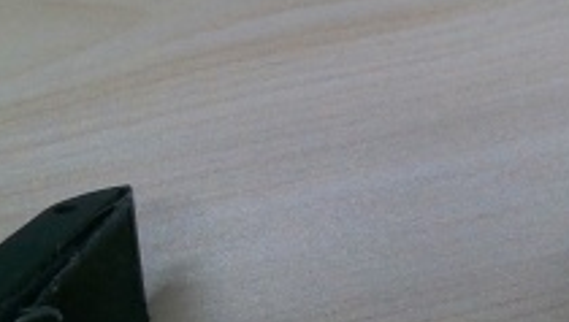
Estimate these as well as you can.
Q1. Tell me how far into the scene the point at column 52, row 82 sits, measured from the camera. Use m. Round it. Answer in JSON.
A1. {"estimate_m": 0.13}

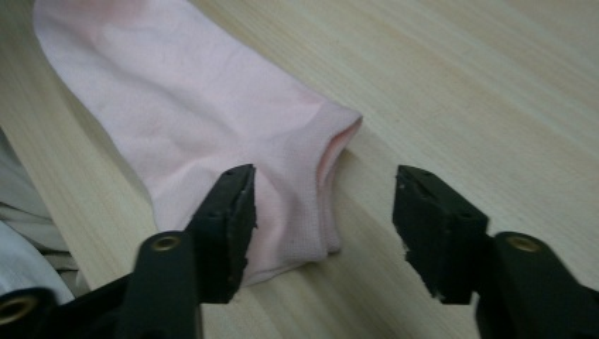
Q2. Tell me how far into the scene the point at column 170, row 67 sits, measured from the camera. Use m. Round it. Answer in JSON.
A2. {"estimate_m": 0.16}

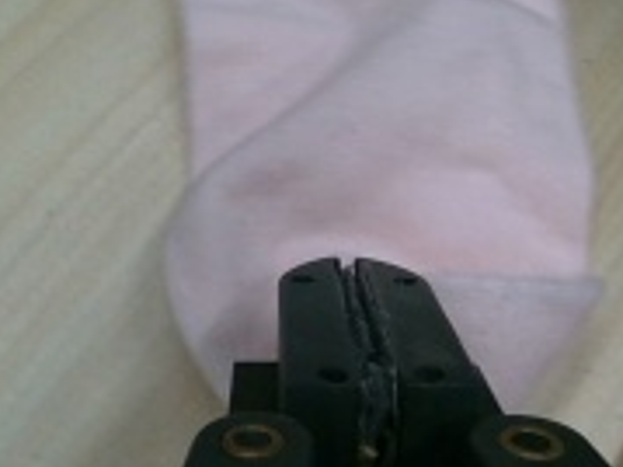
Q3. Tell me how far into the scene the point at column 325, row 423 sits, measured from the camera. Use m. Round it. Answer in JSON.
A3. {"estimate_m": 0.08}

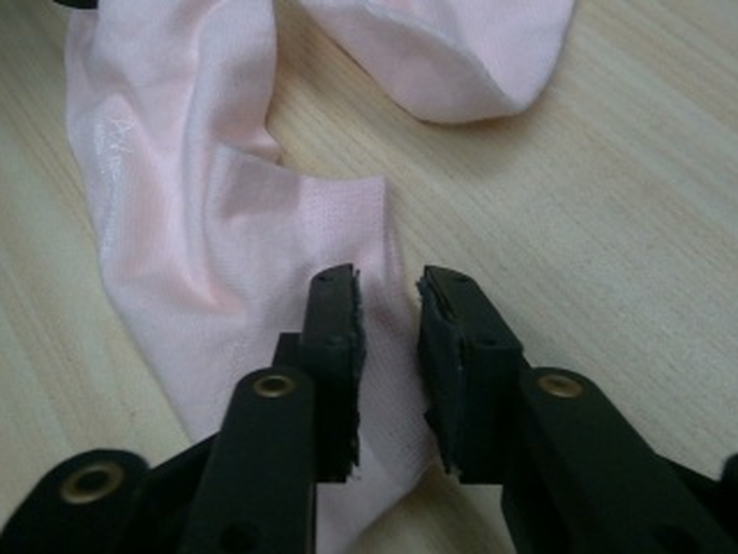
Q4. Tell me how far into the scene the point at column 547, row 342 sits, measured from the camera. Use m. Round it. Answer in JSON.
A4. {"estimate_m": 0.11}

